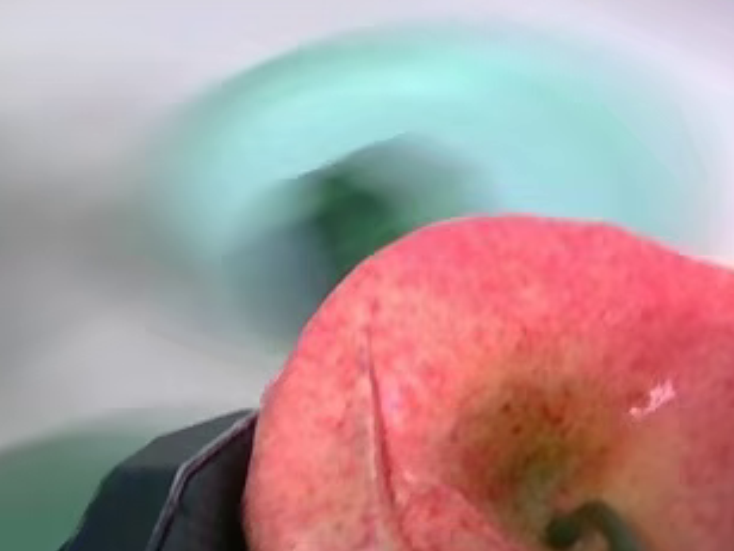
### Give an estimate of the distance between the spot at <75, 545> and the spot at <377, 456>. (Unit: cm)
2.4 centimetres

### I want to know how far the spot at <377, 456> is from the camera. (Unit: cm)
7.4 centimetres

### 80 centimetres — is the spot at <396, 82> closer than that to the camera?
Yes

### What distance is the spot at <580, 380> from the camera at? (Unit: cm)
8.0 centimetres

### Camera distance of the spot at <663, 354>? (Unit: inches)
3.2 inches

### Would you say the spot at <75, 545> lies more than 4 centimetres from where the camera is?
Yes

